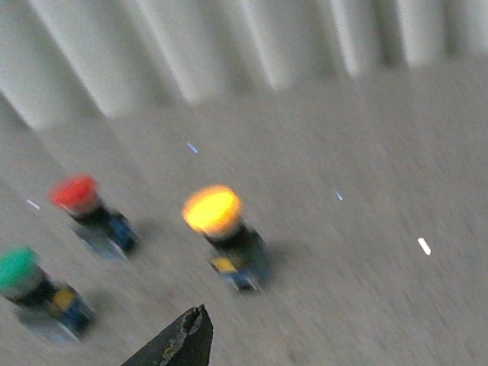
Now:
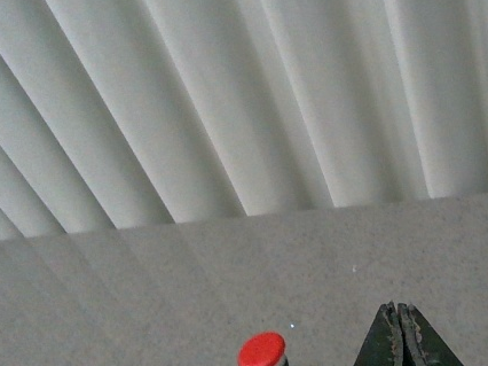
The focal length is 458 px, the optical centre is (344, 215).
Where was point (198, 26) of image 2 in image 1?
out of view
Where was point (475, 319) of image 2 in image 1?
[282, 169]
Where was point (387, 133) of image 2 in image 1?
[229, 28]
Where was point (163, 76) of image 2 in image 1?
out of view
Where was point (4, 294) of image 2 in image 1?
out of view
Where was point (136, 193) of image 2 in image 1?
out of view
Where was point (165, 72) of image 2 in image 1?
out of view
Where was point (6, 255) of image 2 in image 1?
out of view
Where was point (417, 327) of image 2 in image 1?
on the gripper
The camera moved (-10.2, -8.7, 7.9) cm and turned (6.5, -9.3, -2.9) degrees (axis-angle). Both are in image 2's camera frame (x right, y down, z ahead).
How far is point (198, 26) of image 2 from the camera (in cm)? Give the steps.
Match in image 1: out of view, so can't triangulate
Estimated depth ~ 56.2 cm
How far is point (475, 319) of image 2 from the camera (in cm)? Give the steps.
Match in image 1: (282, 169)
Lens distortion: small
Without the rotation = (282, 169) rotated by (-6.5, 9.3, 2.9) degrees = (358, 220)
Parallax in x = 358 - 475 = -117 px
Pixels from centre = 358 - 344 = 14 px
Depth = (focal length * move right - pixels from centre * move ahead) / parallax = (458 * (-10.2) - 14 * 7.9) / (-117) = (-4671.6 - 110.6) / (-117) = -4782.2 / (-117) = 40.9 cm
